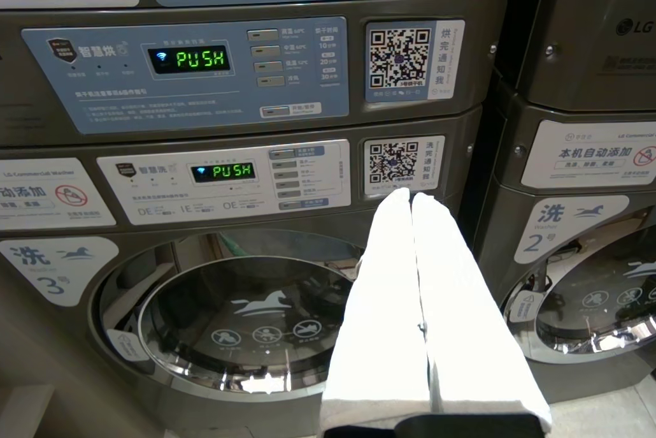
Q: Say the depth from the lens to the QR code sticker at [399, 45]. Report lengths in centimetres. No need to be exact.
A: 43
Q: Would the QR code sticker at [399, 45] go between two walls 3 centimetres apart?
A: no
